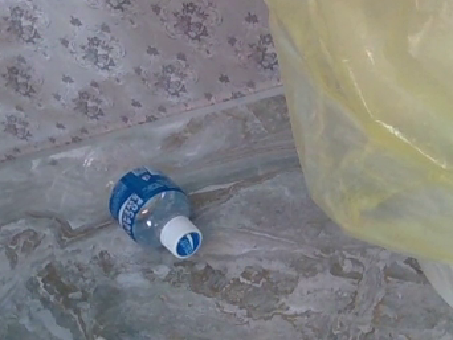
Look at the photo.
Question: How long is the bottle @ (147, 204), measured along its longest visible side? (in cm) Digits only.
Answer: 9.7

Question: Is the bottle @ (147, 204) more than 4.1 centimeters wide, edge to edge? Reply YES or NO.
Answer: YES

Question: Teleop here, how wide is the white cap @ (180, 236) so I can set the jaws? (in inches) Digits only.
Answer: 1.3

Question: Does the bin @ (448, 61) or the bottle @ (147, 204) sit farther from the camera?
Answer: bottle

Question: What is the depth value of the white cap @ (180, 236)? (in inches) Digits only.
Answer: 17.1

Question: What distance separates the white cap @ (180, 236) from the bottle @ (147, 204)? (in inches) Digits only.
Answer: 1.7

